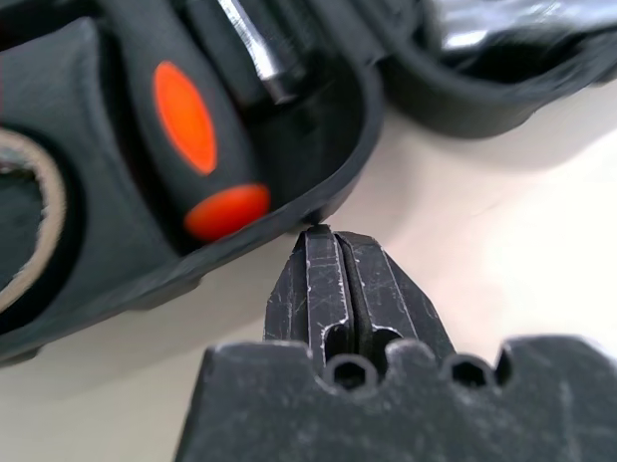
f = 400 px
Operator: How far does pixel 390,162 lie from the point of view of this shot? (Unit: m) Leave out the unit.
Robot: 0.124
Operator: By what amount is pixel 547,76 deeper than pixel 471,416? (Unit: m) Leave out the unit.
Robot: 0.057
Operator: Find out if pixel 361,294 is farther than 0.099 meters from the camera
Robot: No.
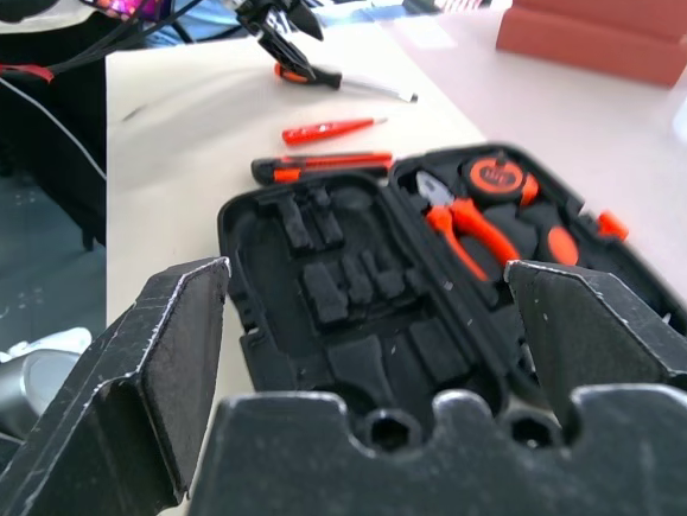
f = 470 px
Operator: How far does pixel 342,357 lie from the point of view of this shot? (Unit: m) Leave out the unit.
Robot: 0.298
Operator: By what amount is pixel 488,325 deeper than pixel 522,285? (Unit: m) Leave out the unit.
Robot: 0.209
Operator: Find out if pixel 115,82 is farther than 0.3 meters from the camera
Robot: Yes.
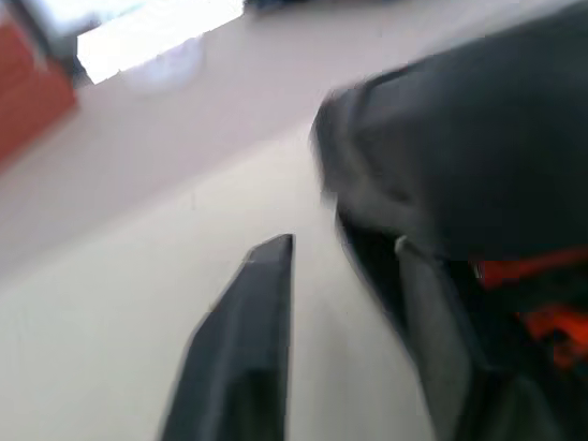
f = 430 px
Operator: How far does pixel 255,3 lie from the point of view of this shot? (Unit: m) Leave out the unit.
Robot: 0.551
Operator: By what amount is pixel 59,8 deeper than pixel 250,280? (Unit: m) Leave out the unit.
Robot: 0.647
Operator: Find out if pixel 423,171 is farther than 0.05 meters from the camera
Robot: Yes.
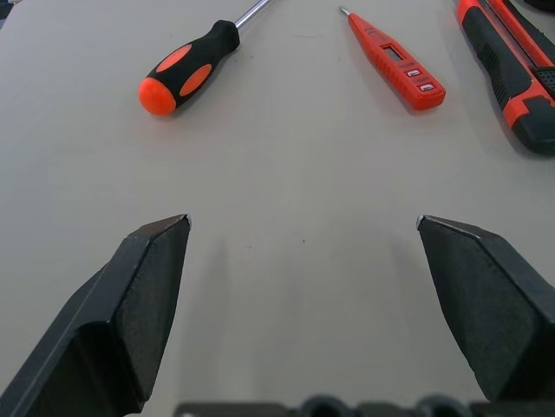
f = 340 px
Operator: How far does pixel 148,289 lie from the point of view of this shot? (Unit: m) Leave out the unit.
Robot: 0.070
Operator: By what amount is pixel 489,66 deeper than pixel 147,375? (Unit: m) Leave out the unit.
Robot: 0.119
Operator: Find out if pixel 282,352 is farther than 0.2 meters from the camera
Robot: No.
